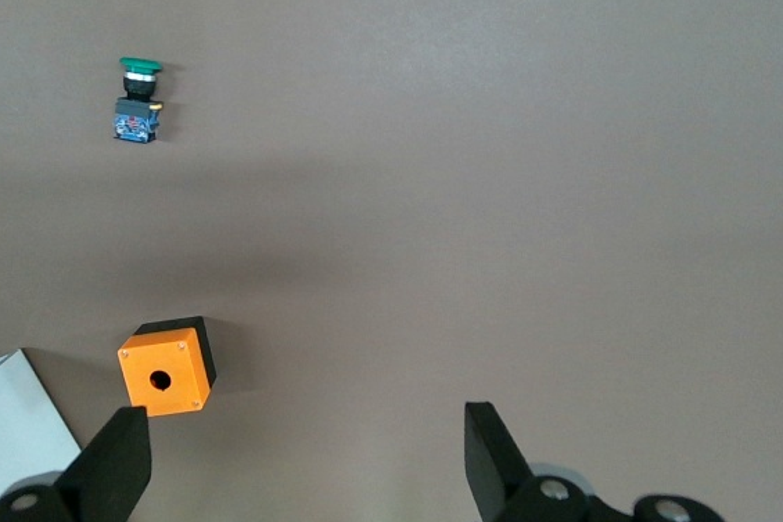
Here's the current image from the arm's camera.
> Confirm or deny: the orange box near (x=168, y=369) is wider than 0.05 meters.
yes
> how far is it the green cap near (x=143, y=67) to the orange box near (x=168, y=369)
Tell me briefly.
Around 0.295 meters.
